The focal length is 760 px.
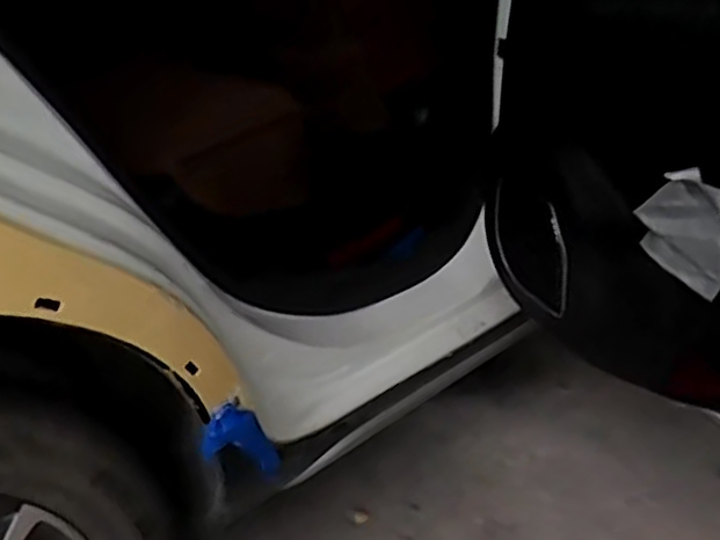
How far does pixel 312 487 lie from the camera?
1238 mm

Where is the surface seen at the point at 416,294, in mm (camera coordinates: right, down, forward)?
(76, 33, 1025)

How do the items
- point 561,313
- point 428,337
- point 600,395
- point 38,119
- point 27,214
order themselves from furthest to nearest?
point 600,395 > point 428,337 > point 561,313 > point 38,119 > point 27,214

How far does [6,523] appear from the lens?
0.665 metres

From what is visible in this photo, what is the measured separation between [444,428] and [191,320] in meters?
0.792

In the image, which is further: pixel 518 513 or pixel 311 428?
pixel 518 513

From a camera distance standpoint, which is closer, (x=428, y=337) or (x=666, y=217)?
(x=666, y=217)

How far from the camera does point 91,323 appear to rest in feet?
1.909

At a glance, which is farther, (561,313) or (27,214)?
(561,313)

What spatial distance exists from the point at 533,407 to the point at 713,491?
316 mm

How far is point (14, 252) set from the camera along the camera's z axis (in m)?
0.521

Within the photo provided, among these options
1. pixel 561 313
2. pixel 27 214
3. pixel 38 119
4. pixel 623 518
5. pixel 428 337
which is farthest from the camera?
pixel 623 518

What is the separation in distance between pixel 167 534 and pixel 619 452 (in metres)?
0.852

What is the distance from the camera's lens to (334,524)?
1.208 meters

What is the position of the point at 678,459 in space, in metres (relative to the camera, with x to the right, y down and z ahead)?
(0.530, 0.315, 1.288)

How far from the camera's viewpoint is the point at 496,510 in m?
1.215

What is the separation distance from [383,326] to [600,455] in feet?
1.832

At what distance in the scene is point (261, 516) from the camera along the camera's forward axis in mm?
1223

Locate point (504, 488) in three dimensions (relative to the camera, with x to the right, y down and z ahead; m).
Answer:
(0.239, 0.362, 1.270)

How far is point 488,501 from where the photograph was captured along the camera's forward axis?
1.234 meters

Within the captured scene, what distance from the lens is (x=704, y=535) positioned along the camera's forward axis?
46.39 inches

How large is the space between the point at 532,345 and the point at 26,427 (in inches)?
39.44

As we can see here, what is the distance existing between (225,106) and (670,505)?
930 mm
